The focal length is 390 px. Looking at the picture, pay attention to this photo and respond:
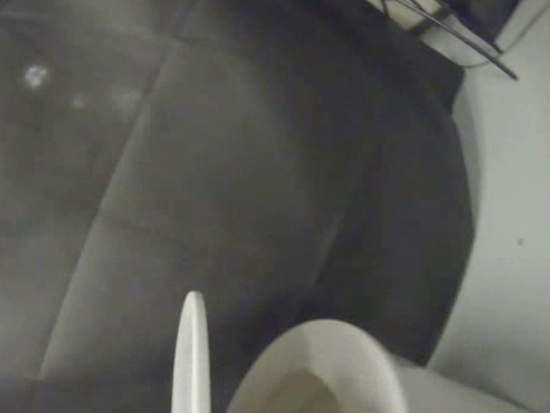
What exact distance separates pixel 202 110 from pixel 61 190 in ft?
0.859

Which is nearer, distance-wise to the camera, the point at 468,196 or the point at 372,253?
the point at 372,253

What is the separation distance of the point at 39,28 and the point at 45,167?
31.7 cm

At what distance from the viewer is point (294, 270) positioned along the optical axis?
2.088 feet

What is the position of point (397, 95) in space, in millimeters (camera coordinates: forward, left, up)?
(757, -251, 270)

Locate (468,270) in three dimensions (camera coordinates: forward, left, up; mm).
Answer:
(725, -395, -122)

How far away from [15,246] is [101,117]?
0.885 feet

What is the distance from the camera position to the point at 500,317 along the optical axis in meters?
0.591

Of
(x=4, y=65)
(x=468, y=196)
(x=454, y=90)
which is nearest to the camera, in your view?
(x=4, y=65)

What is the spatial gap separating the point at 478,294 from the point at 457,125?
47.2cm

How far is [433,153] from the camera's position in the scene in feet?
2.514

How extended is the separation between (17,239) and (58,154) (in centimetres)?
16.5

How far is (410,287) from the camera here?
0.699 m

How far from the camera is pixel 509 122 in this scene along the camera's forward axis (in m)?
0.740

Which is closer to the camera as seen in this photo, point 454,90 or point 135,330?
point 135,330

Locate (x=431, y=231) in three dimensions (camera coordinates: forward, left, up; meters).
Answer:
(0.722, -0.301, -0.041)

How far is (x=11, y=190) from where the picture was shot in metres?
0.522

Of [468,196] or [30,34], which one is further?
[468,196]

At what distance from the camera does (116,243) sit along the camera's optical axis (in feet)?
1.848

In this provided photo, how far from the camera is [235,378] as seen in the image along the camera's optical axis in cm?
59.8

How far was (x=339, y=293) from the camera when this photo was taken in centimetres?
65.9

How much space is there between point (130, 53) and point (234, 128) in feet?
0.756

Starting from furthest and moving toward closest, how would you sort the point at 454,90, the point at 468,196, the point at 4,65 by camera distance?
1. the point at 454,90
2. the point at 468,196
3. the point at 4,65
